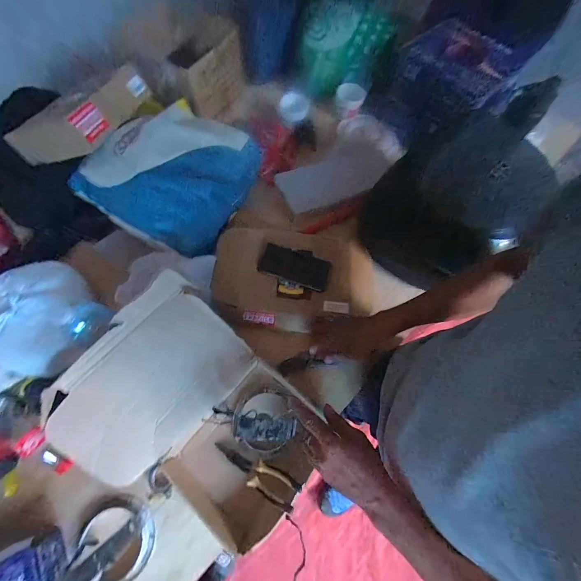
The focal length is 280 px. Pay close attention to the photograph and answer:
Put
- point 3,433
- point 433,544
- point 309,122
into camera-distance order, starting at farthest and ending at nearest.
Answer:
point 309,122, point 3,433, point 433,544

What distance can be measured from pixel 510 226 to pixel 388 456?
1.894ft

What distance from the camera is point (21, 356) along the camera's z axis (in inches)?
22.20

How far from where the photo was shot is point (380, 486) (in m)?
0.373

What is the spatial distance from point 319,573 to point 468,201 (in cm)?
151.7

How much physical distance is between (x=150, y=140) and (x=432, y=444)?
79.5 centimetres

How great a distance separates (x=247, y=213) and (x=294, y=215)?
13.4cm

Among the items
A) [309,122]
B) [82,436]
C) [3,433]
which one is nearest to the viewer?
[82,436]

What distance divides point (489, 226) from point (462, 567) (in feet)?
2.062

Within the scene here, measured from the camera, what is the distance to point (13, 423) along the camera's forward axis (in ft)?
1.873

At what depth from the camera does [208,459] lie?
1.946 feet

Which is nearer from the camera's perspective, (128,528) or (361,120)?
(128,528)

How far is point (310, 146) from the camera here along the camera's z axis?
1064 mm

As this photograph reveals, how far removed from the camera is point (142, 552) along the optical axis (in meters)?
0.526

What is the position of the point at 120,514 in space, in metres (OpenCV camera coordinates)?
(-0.322, 0.425, 0.531)

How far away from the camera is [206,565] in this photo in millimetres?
561

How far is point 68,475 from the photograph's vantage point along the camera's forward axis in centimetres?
57.5

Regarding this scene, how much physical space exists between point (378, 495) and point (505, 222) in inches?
24.72

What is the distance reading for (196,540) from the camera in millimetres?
566

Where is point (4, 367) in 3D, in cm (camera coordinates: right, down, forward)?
(-57.9, 15.5, 56.6)

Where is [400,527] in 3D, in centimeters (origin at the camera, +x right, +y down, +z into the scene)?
(13.8, 29.7, 35.1)
